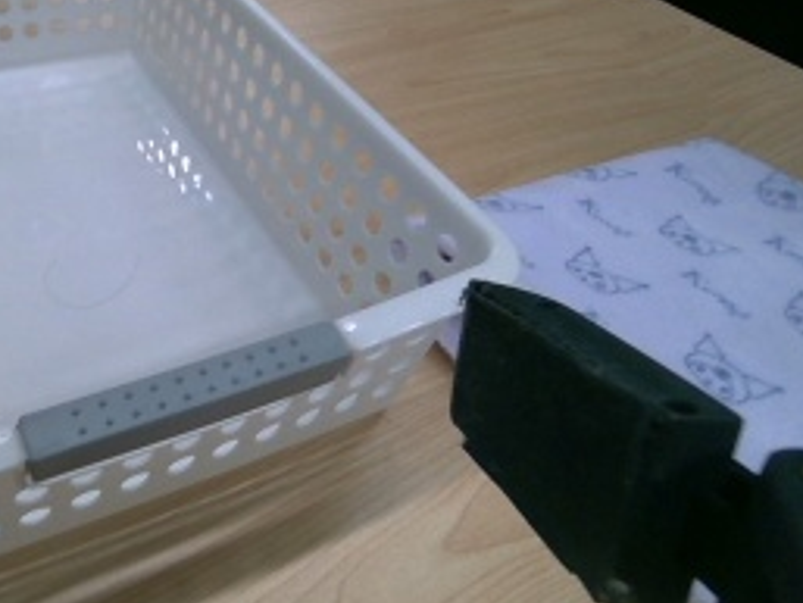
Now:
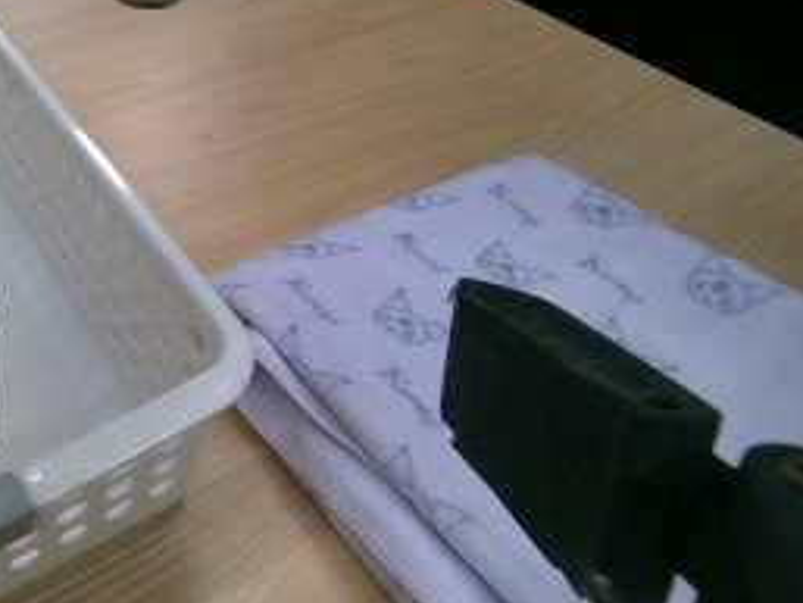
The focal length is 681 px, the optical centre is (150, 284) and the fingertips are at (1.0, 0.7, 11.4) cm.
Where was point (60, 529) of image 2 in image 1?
[305, 407]
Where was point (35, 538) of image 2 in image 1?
[287, 411]
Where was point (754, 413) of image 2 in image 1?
out of view
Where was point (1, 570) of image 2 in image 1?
[249, 437]
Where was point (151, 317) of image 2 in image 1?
[385, 234]
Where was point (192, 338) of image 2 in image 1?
[438, 249]
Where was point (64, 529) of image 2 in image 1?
[307, 408]
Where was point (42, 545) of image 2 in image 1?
[285, 420]
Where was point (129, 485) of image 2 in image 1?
[367, 377]
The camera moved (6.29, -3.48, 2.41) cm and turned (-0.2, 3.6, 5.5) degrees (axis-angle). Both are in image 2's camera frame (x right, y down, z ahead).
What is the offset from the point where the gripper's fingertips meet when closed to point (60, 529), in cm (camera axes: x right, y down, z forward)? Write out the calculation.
Match in image 1: (305, 407)
Lens distortion: small
With the camera's turn undone = (305, 407) rotated by (0.2, -3.6, -5.5) degrees = (271, 390)
Parallax in x = 271 - 60 = 211 px
Pixels from centre = 271 - 150 = 121 px
Depth = (focal length * move right - pixels from centre * move ahead) / parallax = (681 * 6.29 - 121 * 2.41) / 211 = (4283.49 - 291.61) / 211 = 3991.88 / 211 = 18.9 cm
Right of the camera = (x - centre x) * depth / focal length = (60 - 150) * 18.9 / 681 = -2.5 cm
Down from the camera = (y - centre y) * depth / focal length = (529 - 284) * 18.9 / 681 = 6.8 cm
From the fingertips = (right, down, depth) - fingertips = (-2.5, 6.8, 18.9) - (1.0, 0.7, 11.4) = (-3.5, 6.1, 7.5) cm
Between the fingers? no
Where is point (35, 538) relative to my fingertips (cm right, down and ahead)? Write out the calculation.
Match in image 1: (287, 411)
Lens distortion: small
With the camera's turn undone = (287, 411) rotated by (0.2, -3.6, -5.5) degrees = (254, 396)
Parallax in x = 254 - 35 = 219 px
Pixels from centre = 254 - 150 = 104 px
Depth = (focal length * move right - pixels from centre * move ahead) / parallax = (681 * 6.29 - 104 * 2.41) / 219 = (4283.49 - 250.64) / 219 = 4032.85 / 219 = 18.4 cm
Right of the camera = (x - centre x) * depth / focal length = (35 - 150) * 18.4 / 681 = -3.1 cm
Down from the camera = (y - centre y) * depth / focal length = (538 - 284) * 18.4 / 681 = 6.9 cm
From the fingertips = (right, down, depth) - fingertips = (-3.1, 6.9, 18.4) - (1.0, 0.7, 11.4) = (-4.1, 6.2, 7.0) cm
Between the fingers? no
